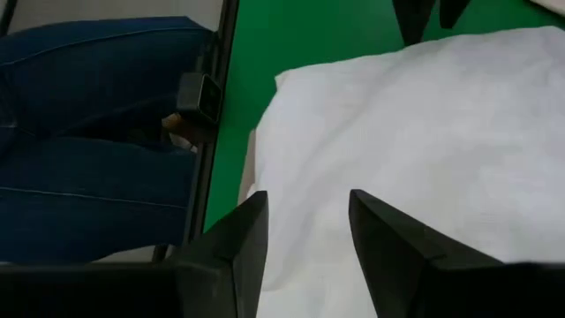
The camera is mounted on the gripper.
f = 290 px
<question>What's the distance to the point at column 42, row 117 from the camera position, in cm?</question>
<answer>That's 46.1cm.</answer>
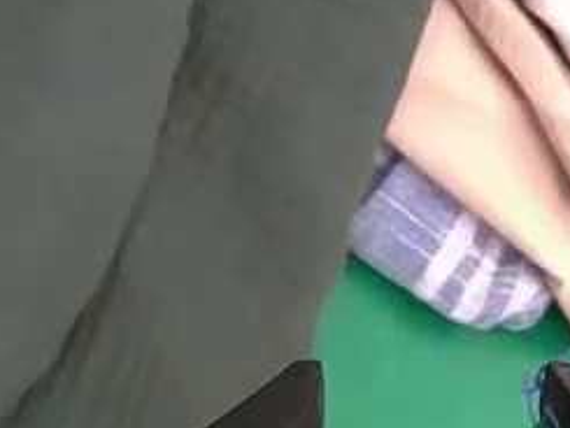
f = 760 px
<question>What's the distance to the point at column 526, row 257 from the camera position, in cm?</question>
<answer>That's 24.6cm.</answer>
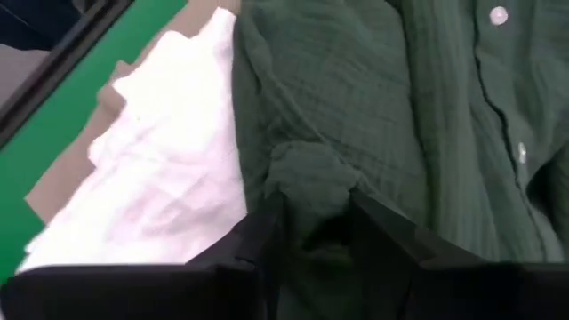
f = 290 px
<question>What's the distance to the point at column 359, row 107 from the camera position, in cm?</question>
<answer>That's 13.5cm.</answer>
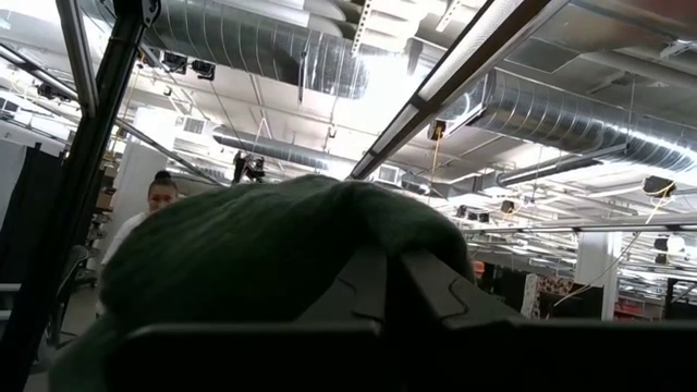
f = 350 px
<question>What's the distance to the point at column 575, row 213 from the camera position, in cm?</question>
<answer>That's 436.0cm.</answer>
